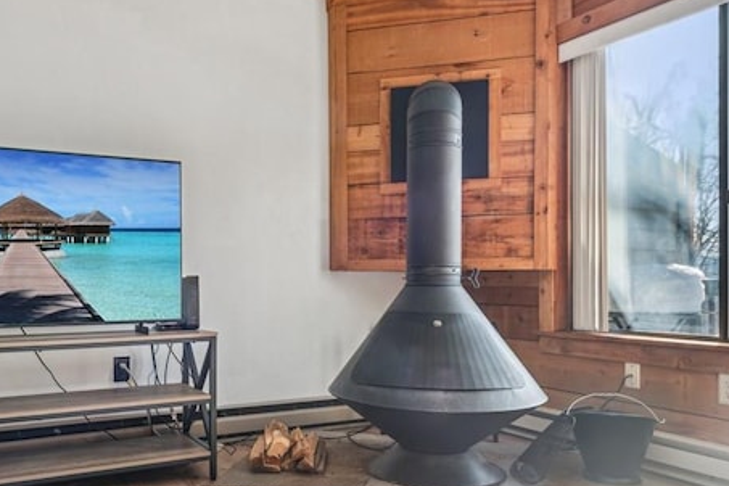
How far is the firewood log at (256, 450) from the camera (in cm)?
278.9
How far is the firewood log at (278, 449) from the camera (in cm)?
275.8
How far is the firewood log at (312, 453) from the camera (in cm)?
277.1
